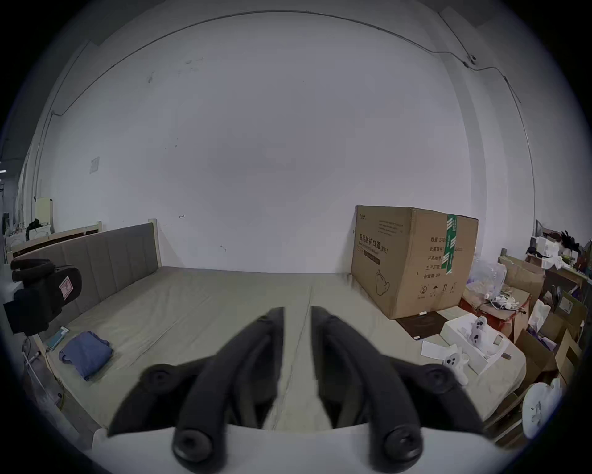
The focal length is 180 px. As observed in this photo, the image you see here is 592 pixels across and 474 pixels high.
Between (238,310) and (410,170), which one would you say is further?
(410,170)

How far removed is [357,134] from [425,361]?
1.33 metres

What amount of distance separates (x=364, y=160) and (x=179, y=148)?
1.36 meters

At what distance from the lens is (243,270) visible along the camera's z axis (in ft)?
3.93

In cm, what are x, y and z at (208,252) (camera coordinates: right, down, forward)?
(-63.1, 11.0, 116.3)

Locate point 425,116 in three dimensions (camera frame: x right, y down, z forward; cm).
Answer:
(112.9, -105.5, 100.3)

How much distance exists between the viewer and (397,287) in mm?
653

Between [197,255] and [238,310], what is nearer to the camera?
[238,310]

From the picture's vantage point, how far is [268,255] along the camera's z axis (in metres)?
1.19

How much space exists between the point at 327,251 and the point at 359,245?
0.23 m

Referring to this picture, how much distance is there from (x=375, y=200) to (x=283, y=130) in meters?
0.80

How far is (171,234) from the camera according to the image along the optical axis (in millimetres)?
1120

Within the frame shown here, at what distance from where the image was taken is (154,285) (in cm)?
81.3

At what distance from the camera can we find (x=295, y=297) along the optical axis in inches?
34.03

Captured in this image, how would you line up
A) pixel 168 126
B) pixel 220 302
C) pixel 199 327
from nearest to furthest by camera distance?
pixel 199 327 → pixel 220 302 → pixel 168 126

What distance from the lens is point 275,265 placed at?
3.948ft

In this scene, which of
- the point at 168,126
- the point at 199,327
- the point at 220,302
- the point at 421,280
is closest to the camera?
the point at 199,327

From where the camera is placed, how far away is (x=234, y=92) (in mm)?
955

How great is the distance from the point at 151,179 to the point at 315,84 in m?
1.45

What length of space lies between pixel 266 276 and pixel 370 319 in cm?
69.5

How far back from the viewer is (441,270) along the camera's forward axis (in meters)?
0.62

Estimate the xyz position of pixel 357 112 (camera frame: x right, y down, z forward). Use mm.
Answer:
(445, -907, 1020)

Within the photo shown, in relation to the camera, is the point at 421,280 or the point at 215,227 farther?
the point at 215,227
